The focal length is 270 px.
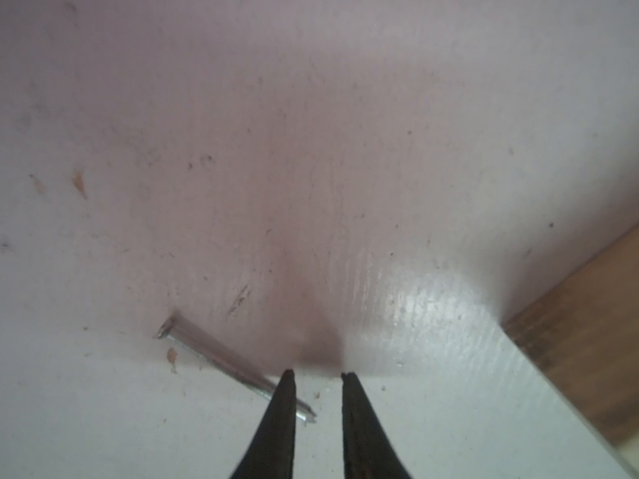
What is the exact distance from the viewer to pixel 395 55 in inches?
2.71

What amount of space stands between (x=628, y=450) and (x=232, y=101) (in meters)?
0.127

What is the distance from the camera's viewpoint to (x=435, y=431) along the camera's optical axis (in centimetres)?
11.2

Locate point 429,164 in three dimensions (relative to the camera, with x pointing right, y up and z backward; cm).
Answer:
(3.2, 2.0, -7.7)

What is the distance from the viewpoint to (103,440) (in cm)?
11.2

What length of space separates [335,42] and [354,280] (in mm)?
65

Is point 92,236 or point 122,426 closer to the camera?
point 92,236

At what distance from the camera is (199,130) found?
0.075m

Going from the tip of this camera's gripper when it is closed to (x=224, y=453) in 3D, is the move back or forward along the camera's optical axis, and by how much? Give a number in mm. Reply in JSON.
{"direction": "forward", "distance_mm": 19}

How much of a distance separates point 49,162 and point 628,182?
16.9cm

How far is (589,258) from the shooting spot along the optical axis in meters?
0.088

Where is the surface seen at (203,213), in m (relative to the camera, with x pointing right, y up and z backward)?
(-0.036, 0.007, -0.082)

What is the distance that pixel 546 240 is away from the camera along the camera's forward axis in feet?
0.280

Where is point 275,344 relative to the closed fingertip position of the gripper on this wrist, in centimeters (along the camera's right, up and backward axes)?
(-1.5, 1.3, -0.2)

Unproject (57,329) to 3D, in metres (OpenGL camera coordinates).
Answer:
(-0.093, -0.030, -0.095)

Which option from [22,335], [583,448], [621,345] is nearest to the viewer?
[621,345]

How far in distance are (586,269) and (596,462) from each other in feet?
0.308

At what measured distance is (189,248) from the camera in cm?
8.6

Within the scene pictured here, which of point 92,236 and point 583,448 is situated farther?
point 583,448

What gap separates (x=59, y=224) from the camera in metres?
0.083

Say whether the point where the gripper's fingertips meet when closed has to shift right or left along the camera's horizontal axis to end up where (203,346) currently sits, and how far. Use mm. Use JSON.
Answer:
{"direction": "left", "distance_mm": 41}

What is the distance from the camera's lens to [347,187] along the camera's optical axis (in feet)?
0.262

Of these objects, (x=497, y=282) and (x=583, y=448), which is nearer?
(x=497, y=282)

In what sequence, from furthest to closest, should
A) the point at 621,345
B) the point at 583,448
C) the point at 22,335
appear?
the point at 583,448 > the point at 22,335 > the point at 621,345

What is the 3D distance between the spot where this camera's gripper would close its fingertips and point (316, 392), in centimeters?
1.1

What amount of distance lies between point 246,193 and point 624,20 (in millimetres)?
105
